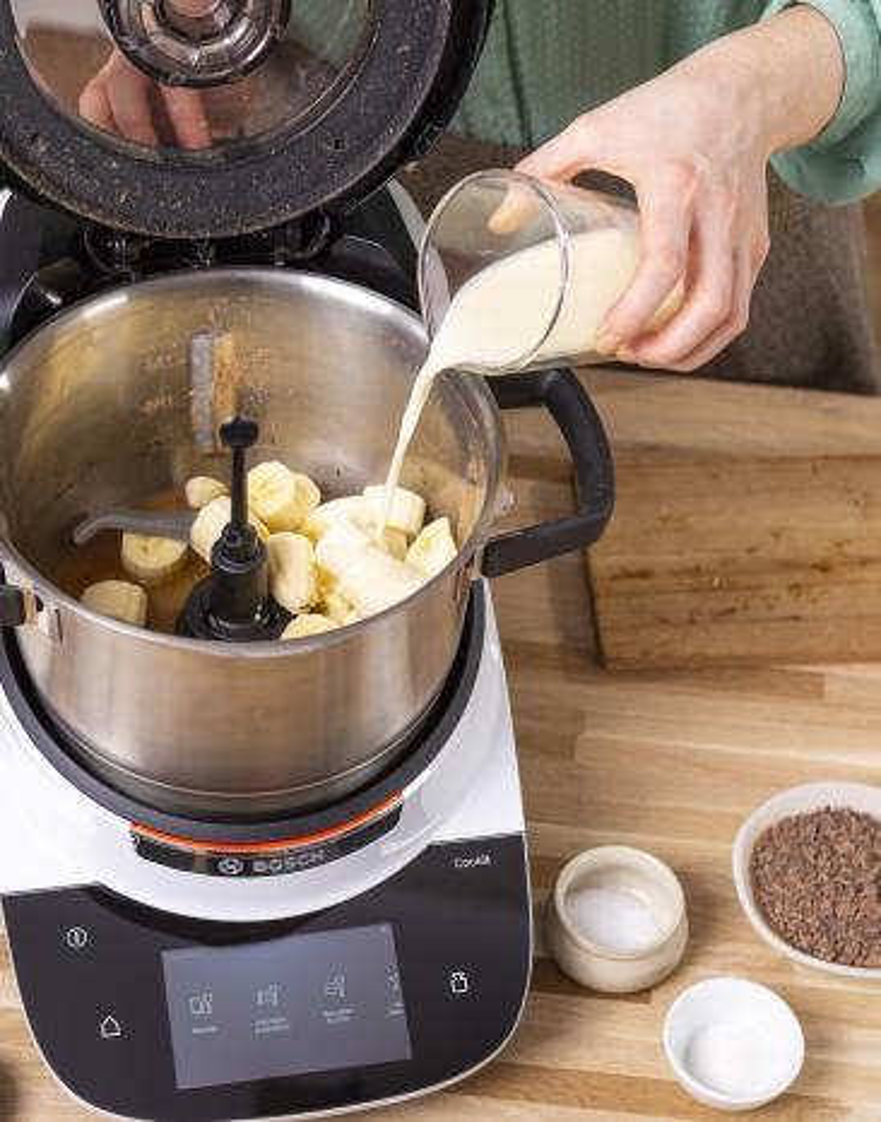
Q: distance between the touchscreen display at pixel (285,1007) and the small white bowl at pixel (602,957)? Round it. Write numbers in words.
sixteen centimetres

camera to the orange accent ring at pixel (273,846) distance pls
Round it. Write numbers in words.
one hundred forty-one centimetres

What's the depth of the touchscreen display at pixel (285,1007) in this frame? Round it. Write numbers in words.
one hundred forty-three centimetres

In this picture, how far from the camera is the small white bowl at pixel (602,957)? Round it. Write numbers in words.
one hundred forty-eight centimetres

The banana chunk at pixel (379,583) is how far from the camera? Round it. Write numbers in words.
one hundred forty-four centimetres

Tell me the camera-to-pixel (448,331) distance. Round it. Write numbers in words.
one hundred forty centimetres

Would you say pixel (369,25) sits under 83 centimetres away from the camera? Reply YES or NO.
NO

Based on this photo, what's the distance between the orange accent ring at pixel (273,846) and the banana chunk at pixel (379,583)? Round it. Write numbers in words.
fourteen centimetres

